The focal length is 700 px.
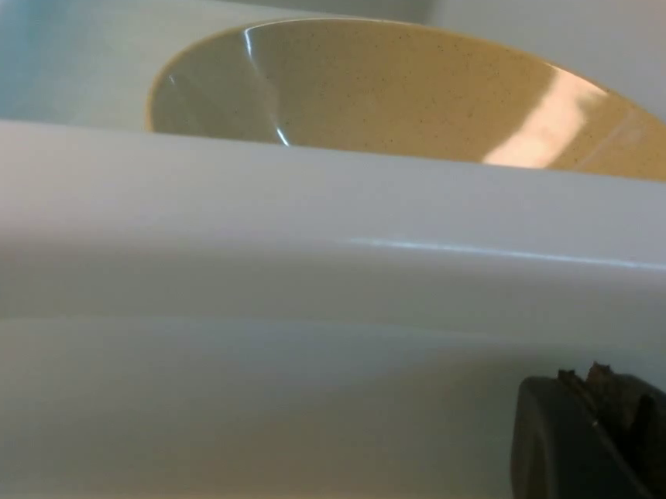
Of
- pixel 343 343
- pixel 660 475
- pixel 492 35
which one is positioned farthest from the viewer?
pixel 492 35

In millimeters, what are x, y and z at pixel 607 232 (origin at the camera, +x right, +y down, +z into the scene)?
(49, -3, 126)

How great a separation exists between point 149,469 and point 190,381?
48mm

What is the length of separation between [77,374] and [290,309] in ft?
0.169

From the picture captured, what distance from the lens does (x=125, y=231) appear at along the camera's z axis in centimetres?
10.6

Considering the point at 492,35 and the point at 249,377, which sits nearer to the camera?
the point at 249,377

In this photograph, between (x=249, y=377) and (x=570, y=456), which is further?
(x=249, y=377)

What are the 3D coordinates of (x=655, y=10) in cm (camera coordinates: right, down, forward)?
(14.5, -10.8, 32.0)

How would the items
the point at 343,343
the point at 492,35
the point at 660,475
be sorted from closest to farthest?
the point at 660,475 < the point at 343,343 < the point at 492,35

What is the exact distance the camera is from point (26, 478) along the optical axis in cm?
18.2

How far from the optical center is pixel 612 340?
0.141m

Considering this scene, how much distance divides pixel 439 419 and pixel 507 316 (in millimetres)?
47

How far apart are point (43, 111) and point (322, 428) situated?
0.296m

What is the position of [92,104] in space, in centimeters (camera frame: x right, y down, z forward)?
(-14.0, -8.5, 40.4)

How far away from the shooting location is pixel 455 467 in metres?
0.192

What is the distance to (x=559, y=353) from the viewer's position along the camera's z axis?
0.477ft

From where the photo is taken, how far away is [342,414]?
0.536 feet

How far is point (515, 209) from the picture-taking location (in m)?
0.123

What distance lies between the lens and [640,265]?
124 mm

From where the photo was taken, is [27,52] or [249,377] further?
[27,52]

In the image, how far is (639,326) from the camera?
137 millimetres

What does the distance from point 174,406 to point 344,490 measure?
6.4 centimetres

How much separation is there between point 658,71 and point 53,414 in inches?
11.15
